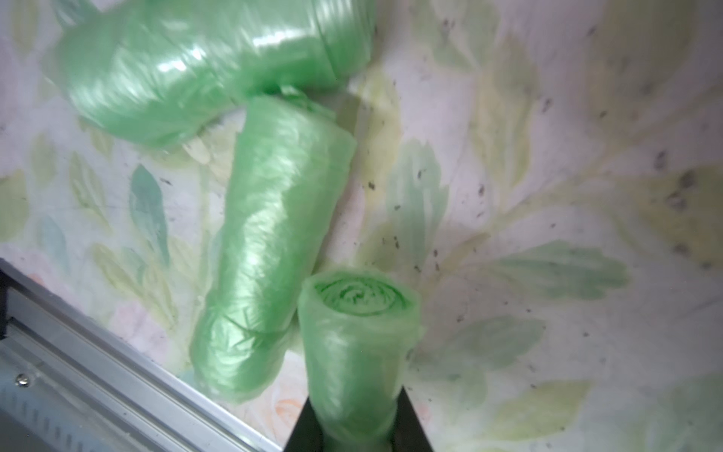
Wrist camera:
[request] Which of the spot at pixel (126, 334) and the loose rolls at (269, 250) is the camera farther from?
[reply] It would be the spot at pixel (126, 334).
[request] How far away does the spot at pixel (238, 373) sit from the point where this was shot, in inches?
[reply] It's 3.8 inches away.
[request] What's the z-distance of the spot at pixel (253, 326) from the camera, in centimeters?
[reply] The camera is 9.1 centimeters from the spot at pixel (253, 326).
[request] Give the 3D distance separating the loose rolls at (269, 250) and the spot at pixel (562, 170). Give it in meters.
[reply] 0.103 meters or so.
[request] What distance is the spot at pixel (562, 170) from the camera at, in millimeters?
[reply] Estimated at 87 millimeters.
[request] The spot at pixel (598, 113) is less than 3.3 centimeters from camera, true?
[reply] no
